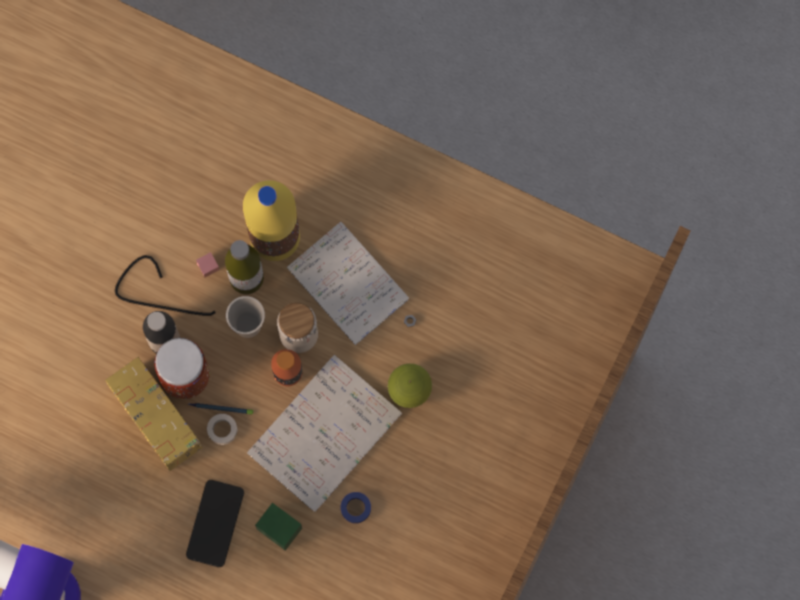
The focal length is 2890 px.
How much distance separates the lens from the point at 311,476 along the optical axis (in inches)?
195.24

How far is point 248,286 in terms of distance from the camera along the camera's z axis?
4971 mm

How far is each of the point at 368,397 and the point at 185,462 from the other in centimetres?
33.4

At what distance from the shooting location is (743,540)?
5873 mm

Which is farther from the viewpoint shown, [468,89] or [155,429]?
[468,89]

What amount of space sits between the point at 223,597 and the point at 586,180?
149.7 cm

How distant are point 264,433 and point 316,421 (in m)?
0.092

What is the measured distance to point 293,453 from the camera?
16.296ft

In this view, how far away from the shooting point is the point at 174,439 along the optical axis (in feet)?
16.113

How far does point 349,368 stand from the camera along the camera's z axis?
4997 mm

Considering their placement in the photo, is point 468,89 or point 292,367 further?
point 468,89

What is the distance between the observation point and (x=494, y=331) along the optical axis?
16.477 feet

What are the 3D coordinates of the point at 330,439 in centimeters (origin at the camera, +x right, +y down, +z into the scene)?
(-12.0, 24.0, 497.2)

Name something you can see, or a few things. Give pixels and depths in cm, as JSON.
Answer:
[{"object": "bottle", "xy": [271, 220], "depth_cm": 479.8}]

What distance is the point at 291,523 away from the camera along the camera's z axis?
4.892 m

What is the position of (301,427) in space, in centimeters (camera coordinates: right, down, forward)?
(-17.0, 22.0, 497.6)

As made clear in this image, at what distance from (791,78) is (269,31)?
1.101 m
